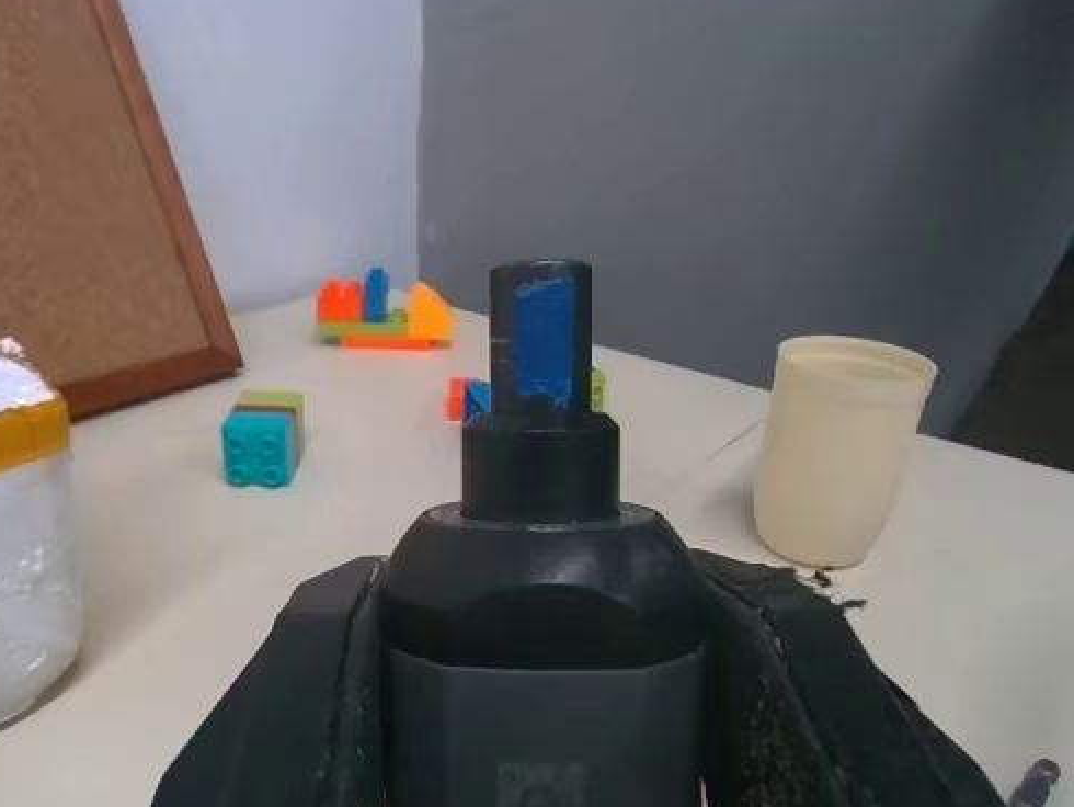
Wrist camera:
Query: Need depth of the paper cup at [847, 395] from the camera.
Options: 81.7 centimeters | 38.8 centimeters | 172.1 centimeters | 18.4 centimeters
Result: 38.8 centimeters
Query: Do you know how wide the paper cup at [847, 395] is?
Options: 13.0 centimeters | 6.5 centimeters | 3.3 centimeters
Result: 6.5 centimeters
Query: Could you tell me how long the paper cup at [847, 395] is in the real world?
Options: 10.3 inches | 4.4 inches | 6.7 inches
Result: 4.4 inches
